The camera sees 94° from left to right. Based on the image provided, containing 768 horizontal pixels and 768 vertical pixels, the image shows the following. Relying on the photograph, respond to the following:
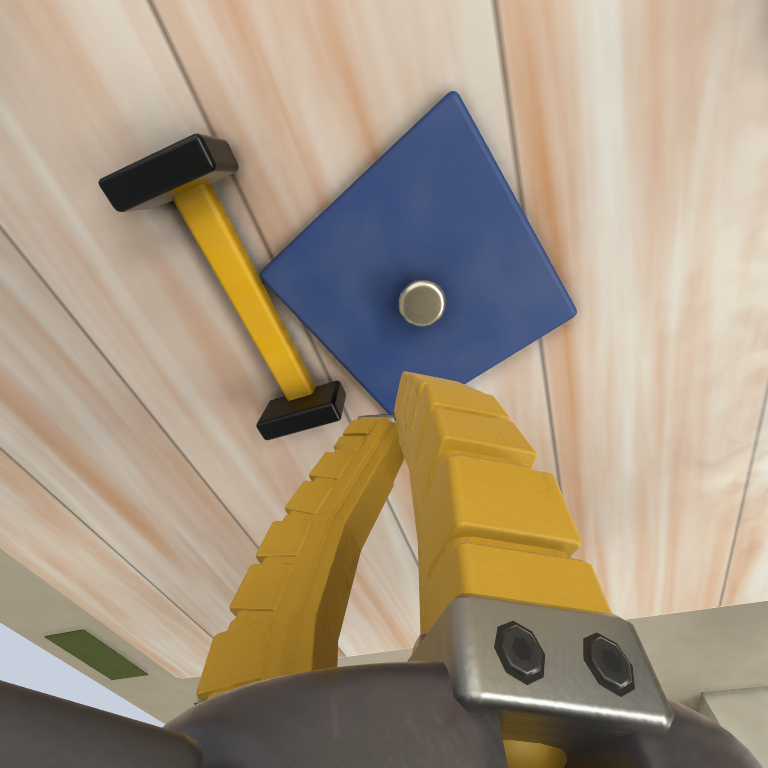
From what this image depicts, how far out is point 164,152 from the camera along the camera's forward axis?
0.155 m

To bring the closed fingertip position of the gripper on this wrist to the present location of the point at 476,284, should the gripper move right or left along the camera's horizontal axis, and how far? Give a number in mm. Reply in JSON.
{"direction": "right", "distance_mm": 42}

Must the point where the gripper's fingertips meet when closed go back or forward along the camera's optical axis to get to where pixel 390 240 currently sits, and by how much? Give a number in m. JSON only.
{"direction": "forward", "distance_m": 0.053}

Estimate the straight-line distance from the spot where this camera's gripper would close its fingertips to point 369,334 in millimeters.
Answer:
95

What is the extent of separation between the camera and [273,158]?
0.597 ft

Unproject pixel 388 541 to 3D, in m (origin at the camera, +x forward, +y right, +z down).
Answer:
(0.332, 0.004, 0.147)

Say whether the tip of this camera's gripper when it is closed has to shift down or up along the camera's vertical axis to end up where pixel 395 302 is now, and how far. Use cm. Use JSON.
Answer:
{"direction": "up", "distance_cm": 6.4}

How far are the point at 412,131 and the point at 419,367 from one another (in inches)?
4.95

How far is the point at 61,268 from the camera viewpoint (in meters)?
0.213

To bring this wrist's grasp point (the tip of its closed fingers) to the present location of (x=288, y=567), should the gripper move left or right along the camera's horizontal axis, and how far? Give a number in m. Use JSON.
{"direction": "left", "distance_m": 0.035}

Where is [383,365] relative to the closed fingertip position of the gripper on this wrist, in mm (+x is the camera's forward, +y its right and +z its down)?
(91, -11, -28)

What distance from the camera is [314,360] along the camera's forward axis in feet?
0.785

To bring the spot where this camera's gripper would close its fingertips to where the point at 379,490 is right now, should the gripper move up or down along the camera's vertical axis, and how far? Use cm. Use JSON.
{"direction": "down", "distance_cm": 1.9}

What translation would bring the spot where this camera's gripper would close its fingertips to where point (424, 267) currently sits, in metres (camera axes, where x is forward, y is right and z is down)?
(0.059, 0.012, -0.081)

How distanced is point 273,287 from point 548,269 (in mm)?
156

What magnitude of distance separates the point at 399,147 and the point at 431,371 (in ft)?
0.407

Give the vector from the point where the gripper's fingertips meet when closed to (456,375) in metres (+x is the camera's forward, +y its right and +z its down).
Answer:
(0.093, 0.037, -0.021)

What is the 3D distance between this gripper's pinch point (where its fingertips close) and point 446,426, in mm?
79

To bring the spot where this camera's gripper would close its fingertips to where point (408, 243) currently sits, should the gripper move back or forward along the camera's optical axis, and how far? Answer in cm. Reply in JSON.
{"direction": "forward", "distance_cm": 5.3}

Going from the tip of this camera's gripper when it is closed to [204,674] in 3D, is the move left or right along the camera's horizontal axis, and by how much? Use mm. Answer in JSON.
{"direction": "left", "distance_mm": 48}
